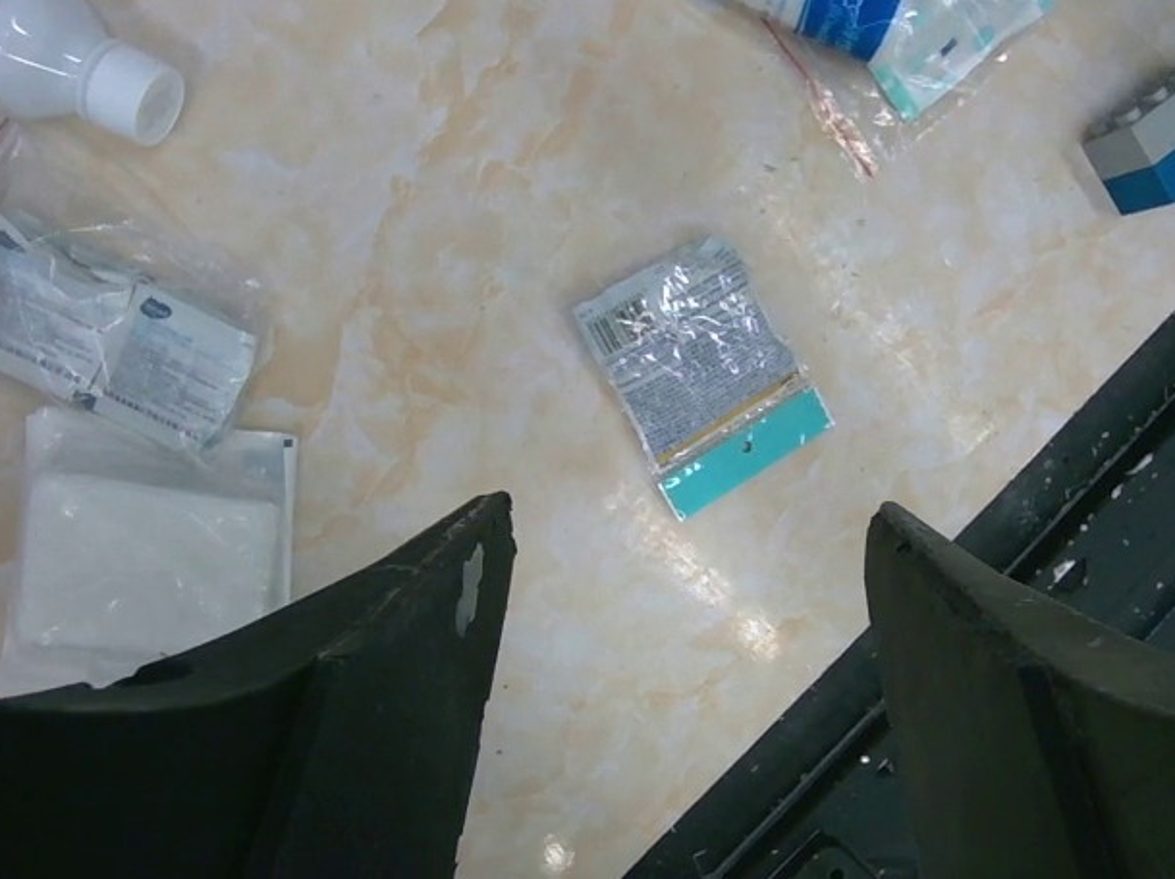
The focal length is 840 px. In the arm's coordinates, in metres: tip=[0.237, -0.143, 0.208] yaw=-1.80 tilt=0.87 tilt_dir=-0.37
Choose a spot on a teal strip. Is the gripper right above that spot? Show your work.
Teal strip: pixel (745, 455)
Where the gripper would land: (600, 458)
Error right in the image ≈ 0.060 m
Error up in the image ≈ 0.001 m
Image right, in the arm's axes = (cos(yaw), sin(yaw)) = (cos(-1.80), sin(-1.80)) = (-0.227, -0.974)
Image up, in the arm's axes = (-sin(yaw), cos(yaw)) = (0.974, -0.227)
Move = error right × image right + error up × image up = 0.060 × (-0.227, -0.974) + 0.001 × (0.974, -0.227) = (-0.013, -0.059) m
New position = tip + move = (0.237, -0.143) + (-0.013, -0.059) = (0.224, -0.202) m
Length of the move = √((-0.013)² + (-0.059)²) = 0.060 m
Lined up (within 0.02 m)? 0.060 ≥ 0.02, so no
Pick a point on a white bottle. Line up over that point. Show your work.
White bottle: pixel (14, 31)
Where the gripper would land: (600, 458)
Error right in the image ≈ -0.186 m
Error up in the image ≈ 0.135 m
Image right, in the arm's axes = (cos(yaw), sin(yaw)) = (cos(-1.80), sin(-1.80)) = (-0.227, -0.974)
Image up, in the arm's axes = (-sin(yaw), cos(yaw)) = (0.974, -0.227)
Move = error right × image right + error up × image up = -0.186 × (-0.227, -0.974) + 0.135 × (0.974, -0.227) = (0.174, 0.151) m
New position = tip + move = (0.237, -0.143) + (0.174, 0.151) = (0.411, 0.008) m
Length of the move = √(0.174² + 0.151²) = 0.230 m
Lined up to begin with (within 0.02 m)? 0.230 ≥ 0.02, so no
